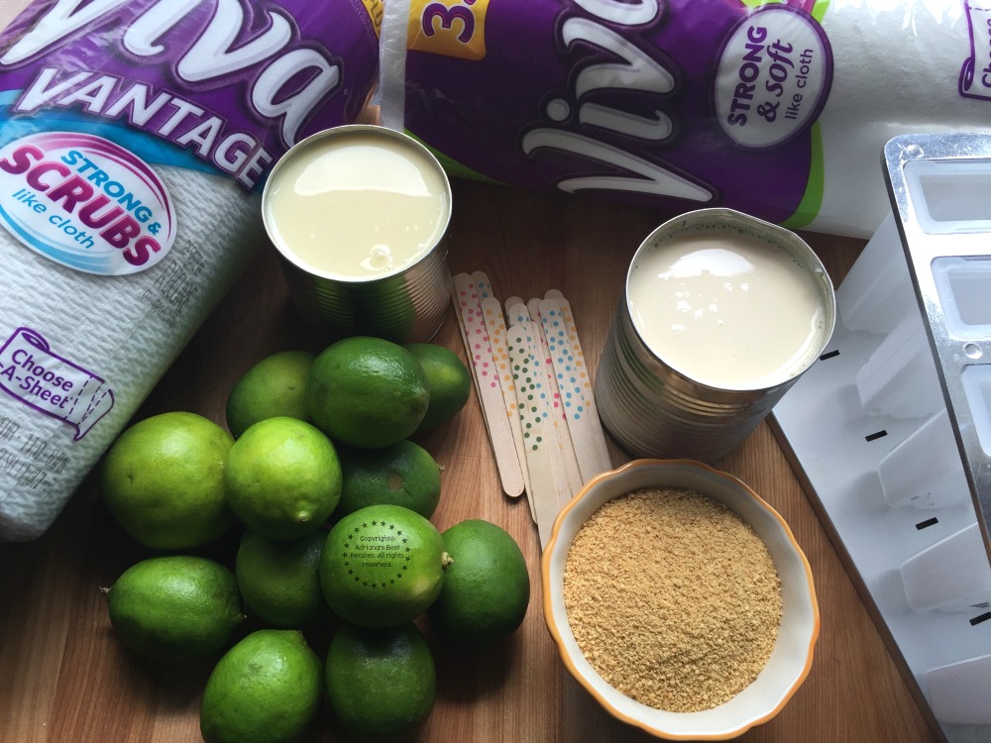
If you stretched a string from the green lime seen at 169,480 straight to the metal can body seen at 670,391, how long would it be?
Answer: approx. 0.194 metres
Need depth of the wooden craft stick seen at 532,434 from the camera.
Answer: approx. 0.527 metres
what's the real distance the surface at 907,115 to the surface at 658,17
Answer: approx. 0.106 metres
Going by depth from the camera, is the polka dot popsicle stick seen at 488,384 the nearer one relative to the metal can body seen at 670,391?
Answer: no
